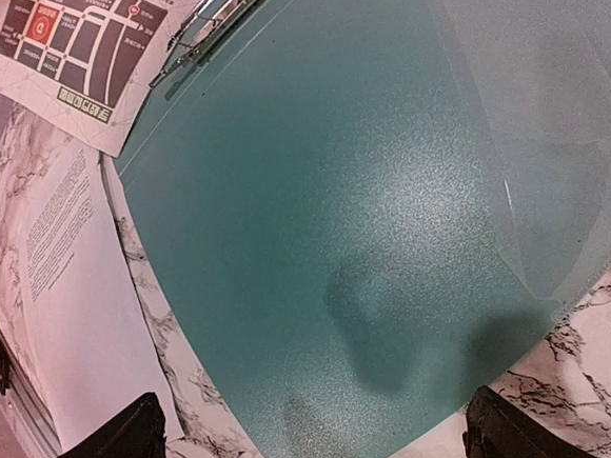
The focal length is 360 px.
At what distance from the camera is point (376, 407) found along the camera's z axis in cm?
14.4

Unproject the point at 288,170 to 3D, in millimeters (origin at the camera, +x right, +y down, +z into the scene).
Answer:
(-9, -30, 183)

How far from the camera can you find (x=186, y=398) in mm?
191

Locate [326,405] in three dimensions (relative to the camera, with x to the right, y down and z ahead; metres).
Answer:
(0.009, 0.083, 0.154)

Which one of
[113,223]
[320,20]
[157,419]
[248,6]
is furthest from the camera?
[113,223]

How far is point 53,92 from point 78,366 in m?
0.235

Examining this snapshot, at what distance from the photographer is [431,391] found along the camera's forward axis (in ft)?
0.443

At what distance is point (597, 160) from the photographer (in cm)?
11.7

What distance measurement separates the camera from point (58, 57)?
23.0 centimetres

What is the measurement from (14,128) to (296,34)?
21.49 inches

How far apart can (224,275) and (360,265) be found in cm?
7.6

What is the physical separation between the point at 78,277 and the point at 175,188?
0.444 feet

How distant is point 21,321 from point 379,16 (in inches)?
18.20

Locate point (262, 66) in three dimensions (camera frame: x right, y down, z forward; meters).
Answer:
(-0.026, -0.100, 0.205)

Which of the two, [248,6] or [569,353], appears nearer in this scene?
[569,353]

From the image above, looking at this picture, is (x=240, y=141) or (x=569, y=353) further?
(x=240, y=141)

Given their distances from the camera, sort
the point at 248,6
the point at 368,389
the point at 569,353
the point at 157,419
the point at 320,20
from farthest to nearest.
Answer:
the point at 248,6
the point at 320,20
the point at 368,389
the point at 569,353
the point at 157,419

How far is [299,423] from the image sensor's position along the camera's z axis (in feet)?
0.518

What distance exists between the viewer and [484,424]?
0.263 ft

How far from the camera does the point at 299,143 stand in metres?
0.183

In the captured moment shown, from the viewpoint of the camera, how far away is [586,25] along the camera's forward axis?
0.400 feet

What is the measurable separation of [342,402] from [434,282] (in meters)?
0.068

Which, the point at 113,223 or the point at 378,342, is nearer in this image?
the point at 378,342
